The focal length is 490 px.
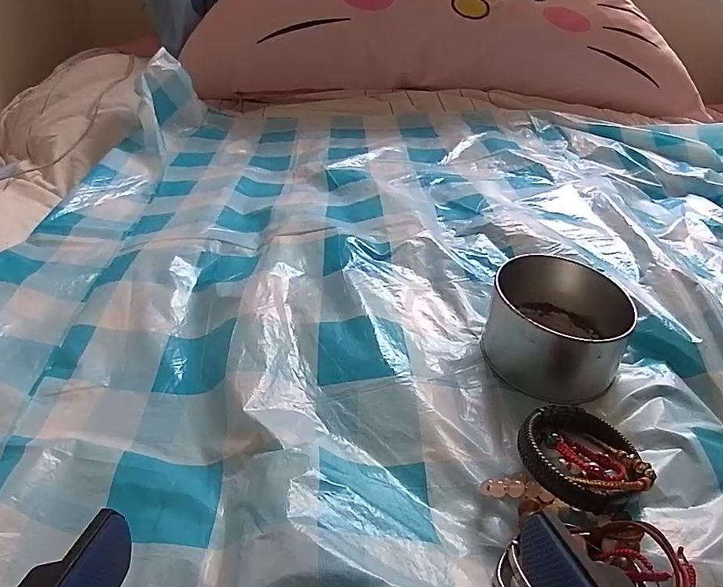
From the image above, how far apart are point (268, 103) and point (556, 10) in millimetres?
607

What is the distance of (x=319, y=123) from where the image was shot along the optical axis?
2.634 ft

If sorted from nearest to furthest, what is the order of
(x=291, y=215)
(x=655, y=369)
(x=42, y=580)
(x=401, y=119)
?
1. (x=42, y=580)
2. (x=655, y=369)
3. (x=291, y=215)
4. (x=401, y=119)

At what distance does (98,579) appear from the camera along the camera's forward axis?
7.8 cm

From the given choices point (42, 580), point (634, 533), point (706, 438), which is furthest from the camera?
point (706, 438)

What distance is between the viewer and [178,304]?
13.50 inches

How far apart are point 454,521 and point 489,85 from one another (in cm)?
87.3

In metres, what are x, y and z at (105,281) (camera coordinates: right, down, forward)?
(-0.206, -0.016, 0.357)

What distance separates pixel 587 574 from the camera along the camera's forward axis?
0.247ft

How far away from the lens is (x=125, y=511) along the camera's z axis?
0.630 feet

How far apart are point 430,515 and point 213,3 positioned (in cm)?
103.7

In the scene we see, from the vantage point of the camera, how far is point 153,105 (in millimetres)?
658

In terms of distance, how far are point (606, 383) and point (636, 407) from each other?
0.03 m

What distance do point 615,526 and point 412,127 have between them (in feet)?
2.33

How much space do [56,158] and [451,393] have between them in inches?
24.34

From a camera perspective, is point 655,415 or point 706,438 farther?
point 655,415

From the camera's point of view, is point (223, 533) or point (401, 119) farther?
point (401, 119)

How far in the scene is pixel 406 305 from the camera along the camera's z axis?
0.34 metres

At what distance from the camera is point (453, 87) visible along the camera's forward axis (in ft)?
2.92

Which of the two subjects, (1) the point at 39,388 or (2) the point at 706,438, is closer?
(2) the point at 706,438

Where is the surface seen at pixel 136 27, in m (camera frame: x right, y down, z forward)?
(-0.543, -0.713, 1.015)

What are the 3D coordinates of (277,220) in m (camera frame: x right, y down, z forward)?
(-0.079, -0.071, 0.459)

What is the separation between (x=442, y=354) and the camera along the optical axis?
0.992 feet
